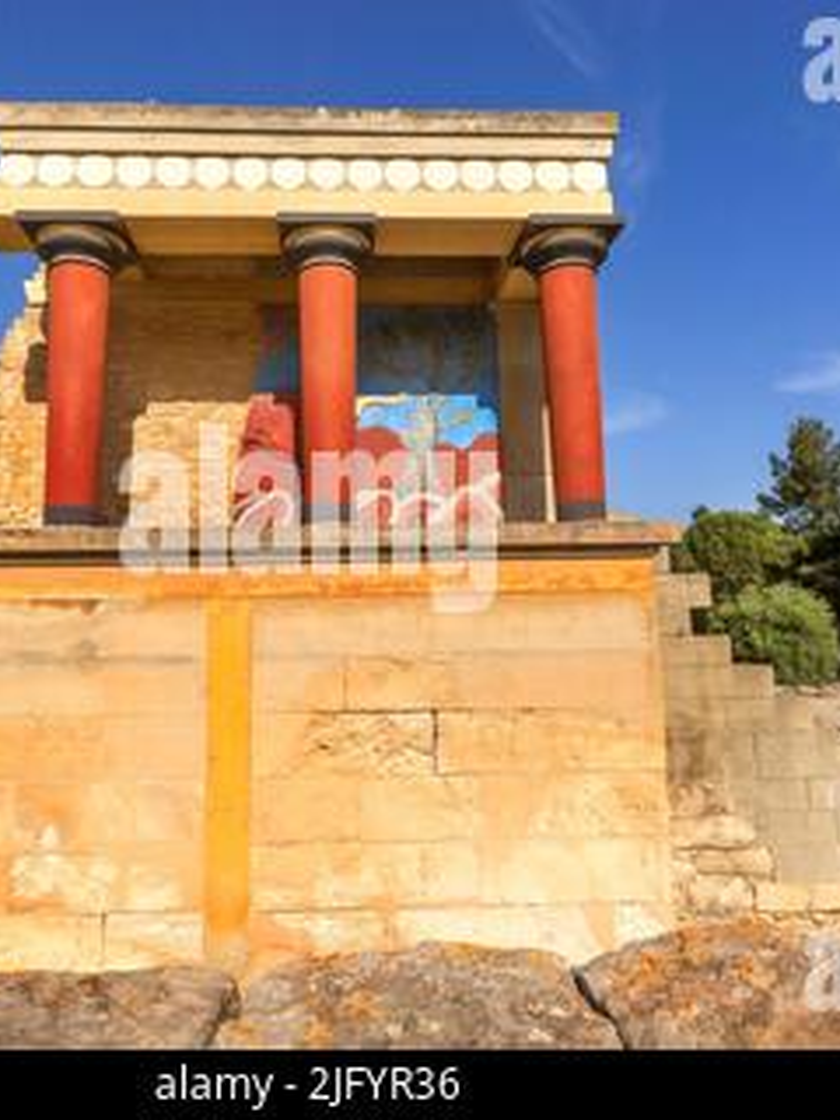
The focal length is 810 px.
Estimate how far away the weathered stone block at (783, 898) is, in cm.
574.6
